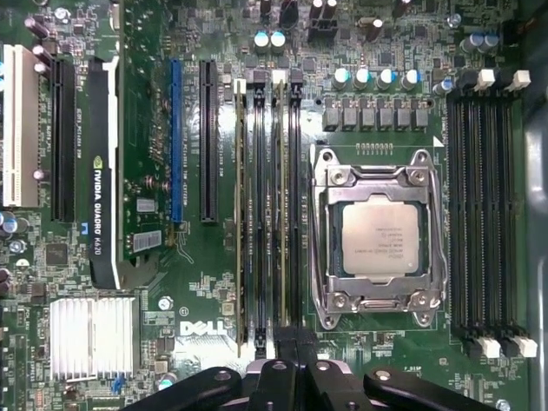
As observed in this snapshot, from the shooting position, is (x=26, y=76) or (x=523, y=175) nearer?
(x=26, y=76)

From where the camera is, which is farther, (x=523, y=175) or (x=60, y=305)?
(x=523, y=175)

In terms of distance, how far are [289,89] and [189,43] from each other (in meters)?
0.07

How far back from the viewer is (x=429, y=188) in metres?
0.20

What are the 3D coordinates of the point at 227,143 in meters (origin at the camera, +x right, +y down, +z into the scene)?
(-0.026, -0.035, 0.198)

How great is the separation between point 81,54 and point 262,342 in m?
0.19

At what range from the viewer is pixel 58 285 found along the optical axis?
191 millimetres

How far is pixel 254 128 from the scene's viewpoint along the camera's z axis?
0.20 meters

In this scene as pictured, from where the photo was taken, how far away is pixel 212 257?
195 mm

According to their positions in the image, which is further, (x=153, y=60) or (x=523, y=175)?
(x=523, y=175)

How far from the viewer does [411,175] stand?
196 millimetres

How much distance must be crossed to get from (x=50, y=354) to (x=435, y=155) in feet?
0.79

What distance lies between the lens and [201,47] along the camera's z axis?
200 mm

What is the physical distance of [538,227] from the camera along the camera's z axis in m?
0.20

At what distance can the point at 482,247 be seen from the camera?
201 mm

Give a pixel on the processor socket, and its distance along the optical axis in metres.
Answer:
(378, 233), 0.192 metres

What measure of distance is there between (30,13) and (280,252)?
0.20 meters

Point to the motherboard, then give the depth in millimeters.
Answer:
[170,285], 194 millimeters

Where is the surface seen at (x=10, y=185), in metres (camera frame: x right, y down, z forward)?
(-0.138, -0.011, 0.178)

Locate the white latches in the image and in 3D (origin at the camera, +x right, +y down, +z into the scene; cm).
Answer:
(240,84), at (-1.7, -6.2, 17.8)
